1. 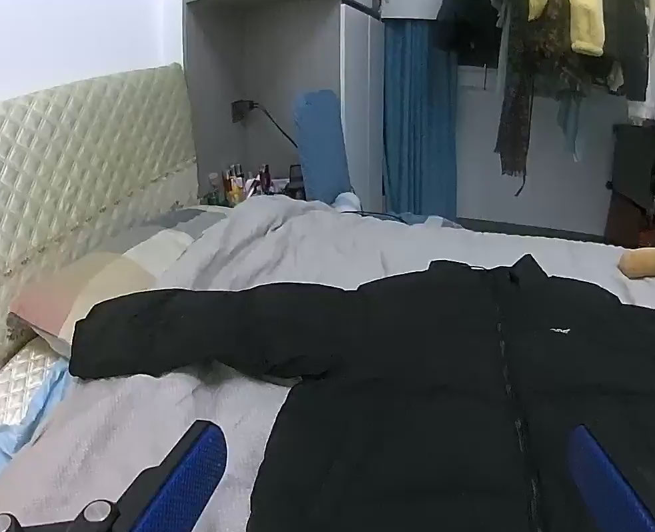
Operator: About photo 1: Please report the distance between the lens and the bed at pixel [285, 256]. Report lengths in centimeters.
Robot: about 97.5 cm
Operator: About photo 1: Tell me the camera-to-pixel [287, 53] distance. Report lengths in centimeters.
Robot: about 151.6 cm
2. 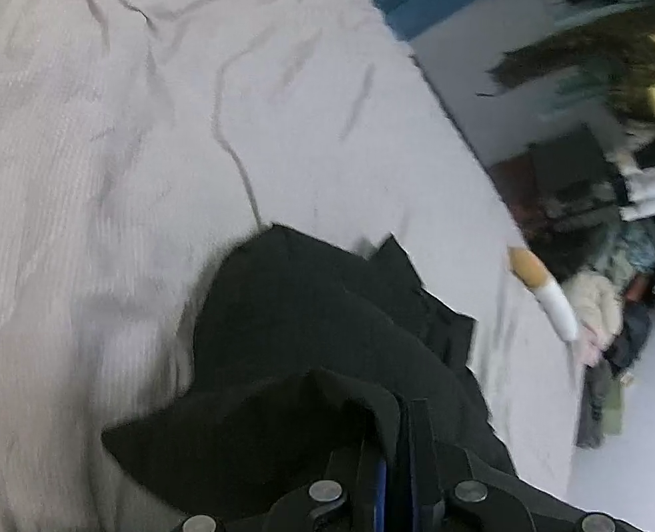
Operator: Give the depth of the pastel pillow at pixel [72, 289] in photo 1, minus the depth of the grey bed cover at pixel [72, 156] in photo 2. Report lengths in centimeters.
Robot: 44.5 cm
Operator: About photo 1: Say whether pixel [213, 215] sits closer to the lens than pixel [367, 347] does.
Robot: no
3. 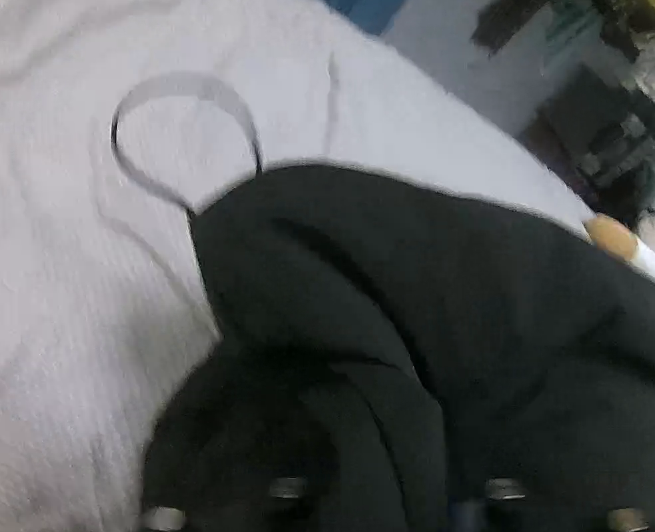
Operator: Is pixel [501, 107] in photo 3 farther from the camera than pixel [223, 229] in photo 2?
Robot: yes
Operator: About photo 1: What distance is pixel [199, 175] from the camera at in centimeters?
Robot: about 145.6 cm
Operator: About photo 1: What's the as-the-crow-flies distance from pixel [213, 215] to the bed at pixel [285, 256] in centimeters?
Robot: about 27.6 cm
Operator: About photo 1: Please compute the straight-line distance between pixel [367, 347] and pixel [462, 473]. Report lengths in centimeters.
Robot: about 26.4 cm
